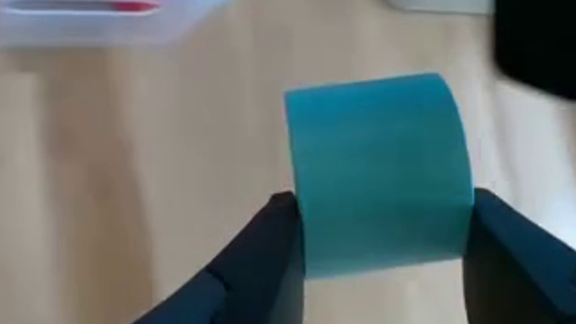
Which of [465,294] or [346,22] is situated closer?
[465,294]

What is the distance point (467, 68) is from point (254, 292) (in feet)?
1.114

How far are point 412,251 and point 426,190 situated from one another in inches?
0.44

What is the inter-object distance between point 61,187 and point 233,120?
0.290 ft

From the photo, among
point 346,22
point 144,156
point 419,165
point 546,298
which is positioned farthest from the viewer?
point 346,22

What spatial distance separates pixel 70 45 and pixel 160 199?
3.33 inches

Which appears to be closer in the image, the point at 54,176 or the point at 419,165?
the point at 419,165

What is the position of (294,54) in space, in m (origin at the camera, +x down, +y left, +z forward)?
(-0.061, -0.004, 0.327)

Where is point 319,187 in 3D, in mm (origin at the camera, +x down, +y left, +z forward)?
(4, -5, 96)

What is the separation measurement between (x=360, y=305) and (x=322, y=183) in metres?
0.236

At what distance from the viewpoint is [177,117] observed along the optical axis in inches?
11.58

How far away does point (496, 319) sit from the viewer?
0.073m

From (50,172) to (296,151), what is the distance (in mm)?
201

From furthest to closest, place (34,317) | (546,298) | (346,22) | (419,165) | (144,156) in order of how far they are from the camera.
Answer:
(346,22) > (144,156) > (34,317) > (419,165) > (546,298)

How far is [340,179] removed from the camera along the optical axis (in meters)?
0.095

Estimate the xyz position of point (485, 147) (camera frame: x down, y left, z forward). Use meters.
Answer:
(-0.009, -0.129, 0.371)

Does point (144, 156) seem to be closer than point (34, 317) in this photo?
No

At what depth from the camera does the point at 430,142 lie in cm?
9.6

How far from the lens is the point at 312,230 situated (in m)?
0.097

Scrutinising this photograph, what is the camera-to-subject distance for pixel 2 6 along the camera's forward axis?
0.707 ft

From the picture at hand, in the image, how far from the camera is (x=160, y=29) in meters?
0.270

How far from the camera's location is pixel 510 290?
69mm

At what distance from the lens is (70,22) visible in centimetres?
24.4
